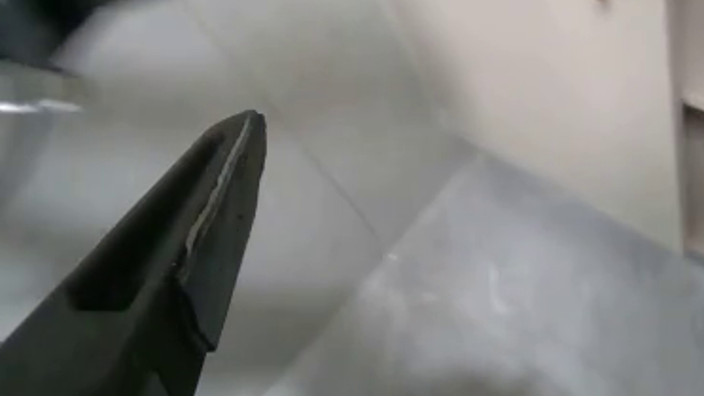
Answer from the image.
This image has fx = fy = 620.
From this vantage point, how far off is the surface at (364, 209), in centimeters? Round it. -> Around 100 cm
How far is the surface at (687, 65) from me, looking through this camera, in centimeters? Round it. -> Around 55 cm
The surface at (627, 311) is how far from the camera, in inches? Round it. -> Around 34 in
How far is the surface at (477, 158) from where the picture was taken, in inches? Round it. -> Around 43 in
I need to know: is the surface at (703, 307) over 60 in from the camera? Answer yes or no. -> No
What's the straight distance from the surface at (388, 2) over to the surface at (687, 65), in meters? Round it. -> Around 0.40 m
